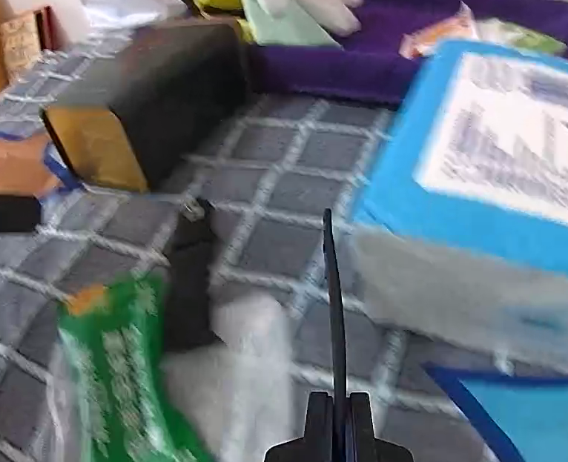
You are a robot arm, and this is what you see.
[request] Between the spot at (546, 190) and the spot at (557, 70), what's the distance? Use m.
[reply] 0.103 metres
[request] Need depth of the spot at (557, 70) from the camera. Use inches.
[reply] 7.6 inches
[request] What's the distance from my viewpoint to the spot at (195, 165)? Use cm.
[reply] 27.4 centimetres
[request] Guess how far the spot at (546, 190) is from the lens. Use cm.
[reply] 13.7 centimetres
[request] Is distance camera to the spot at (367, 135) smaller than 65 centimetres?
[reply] yes
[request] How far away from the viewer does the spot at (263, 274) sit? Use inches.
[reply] 8.1 inches
